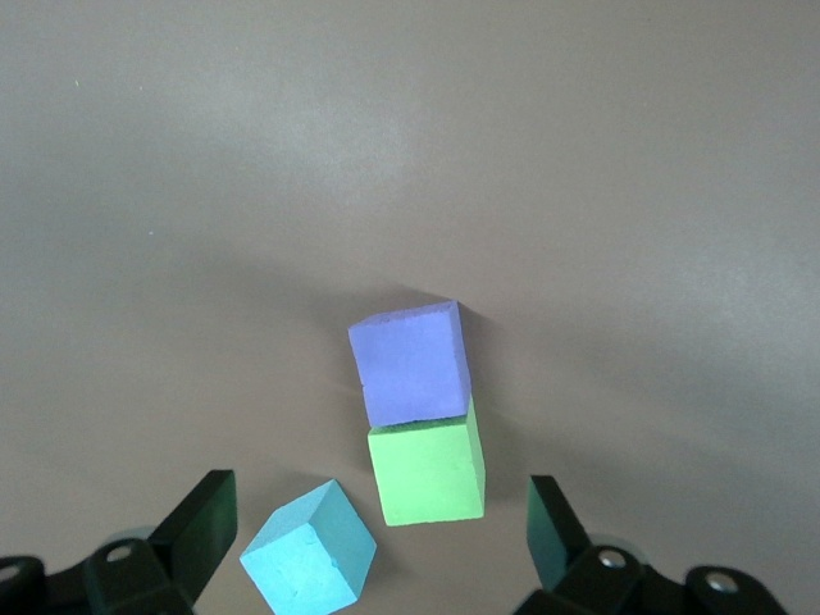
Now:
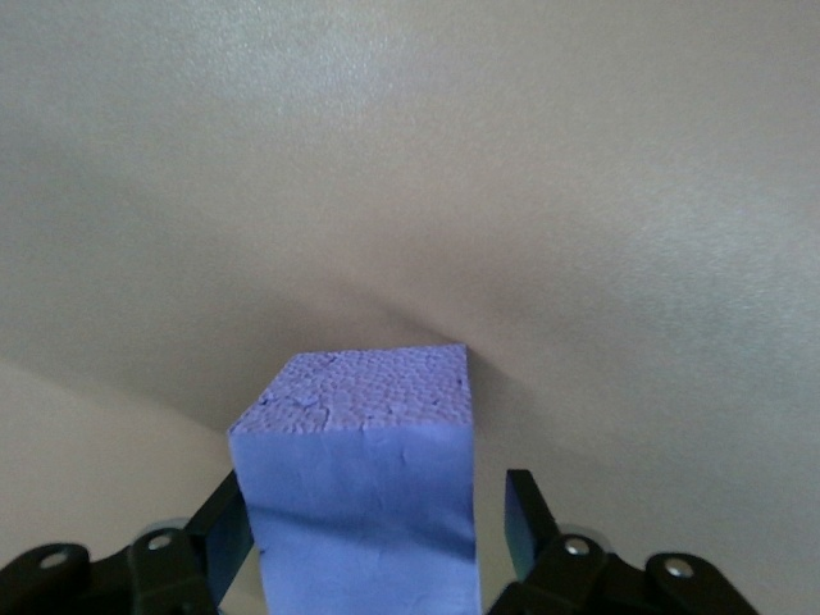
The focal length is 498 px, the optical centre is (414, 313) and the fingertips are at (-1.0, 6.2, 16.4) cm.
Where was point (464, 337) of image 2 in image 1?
[455, 300]
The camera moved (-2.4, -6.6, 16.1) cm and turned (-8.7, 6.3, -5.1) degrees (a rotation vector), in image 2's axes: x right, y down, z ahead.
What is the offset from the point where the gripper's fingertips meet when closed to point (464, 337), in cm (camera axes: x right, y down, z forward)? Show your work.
Same point in image 1: (455, 300)
Lens distortion: small
With the camera's turn undone = (455, 300) rotated by (8.7, -6.3, 5.1) degrees = (405, 225)
Disparity in y = 225 - 337 = -112 px
Pixels from centre = 225 - 313 = -88 px
Depth = (focal length * move down - pixels from centre * move ahead) / disparity = (498 * (-6.6) - (-88) * 16.1) / (-112) = (-3286.8 - (-1416.8)) / (-112) = -1870 / (-112) = 16.7 cm
Right of the camera = (x - centre x) * depth / focal length = (464 - 414) * 16.7 / 498 = 1.7 cm
Down from the camera = (y - centre y) * depth / focal length = (337 - 313) * 16.7 / 498 = 0.8 cm
From the fingertips = (right, down, depth) - fingertips = (1.7, 0.8, 16.7) - (-1.0, 6.2, 16.4) = (2.7, -5.4, 0.3) cm
If I closed now, would that point be between the fingertips? no
